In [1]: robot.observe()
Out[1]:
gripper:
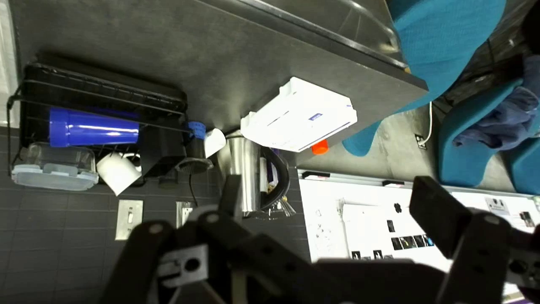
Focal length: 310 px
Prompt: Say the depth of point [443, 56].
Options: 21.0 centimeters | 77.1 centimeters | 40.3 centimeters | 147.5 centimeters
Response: 147.5 centimeters

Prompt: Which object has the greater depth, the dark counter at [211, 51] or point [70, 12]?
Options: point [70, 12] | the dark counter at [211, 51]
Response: the dark counter at [211, 51]

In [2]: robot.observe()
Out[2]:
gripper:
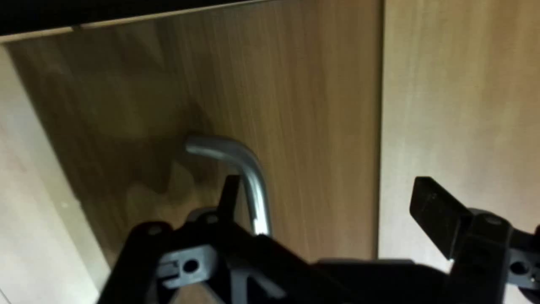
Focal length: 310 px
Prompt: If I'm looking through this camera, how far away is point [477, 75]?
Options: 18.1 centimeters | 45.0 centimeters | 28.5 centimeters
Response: 45.0 centimeters

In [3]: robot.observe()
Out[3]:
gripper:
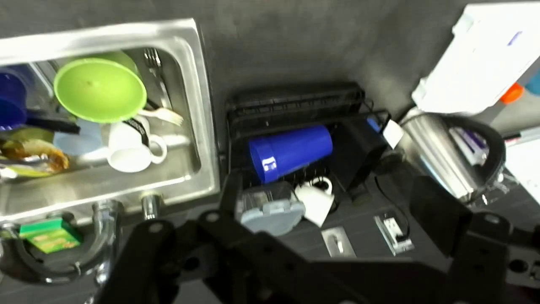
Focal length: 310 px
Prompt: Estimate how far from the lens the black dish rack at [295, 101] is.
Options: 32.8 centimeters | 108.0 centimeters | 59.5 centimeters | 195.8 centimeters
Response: 59.5 centimeters

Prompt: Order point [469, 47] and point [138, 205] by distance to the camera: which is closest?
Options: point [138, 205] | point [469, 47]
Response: point [469, 47]

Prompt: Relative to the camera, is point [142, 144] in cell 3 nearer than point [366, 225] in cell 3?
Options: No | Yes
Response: Yes

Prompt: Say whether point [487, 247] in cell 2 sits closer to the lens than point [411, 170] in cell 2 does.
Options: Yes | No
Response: Yes

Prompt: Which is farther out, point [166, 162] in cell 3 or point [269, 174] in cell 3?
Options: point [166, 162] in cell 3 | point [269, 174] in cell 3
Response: point [166, 162] in cell 3

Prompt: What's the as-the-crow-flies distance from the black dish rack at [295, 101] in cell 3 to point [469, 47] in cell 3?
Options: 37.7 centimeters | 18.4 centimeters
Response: 37.7 centimeters

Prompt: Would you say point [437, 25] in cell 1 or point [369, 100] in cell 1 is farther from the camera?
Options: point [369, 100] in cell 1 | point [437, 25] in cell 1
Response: point [437, 25] in cell 1

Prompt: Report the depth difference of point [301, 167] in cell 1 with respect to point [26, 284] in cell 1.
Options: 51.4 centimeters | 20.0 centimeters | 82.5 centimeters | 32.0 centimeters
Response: 82.5 centimeters

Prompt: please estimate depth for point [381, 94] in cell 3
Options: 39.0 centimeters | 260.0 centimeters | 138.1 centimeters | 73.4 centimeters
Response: 73.4 centimeters

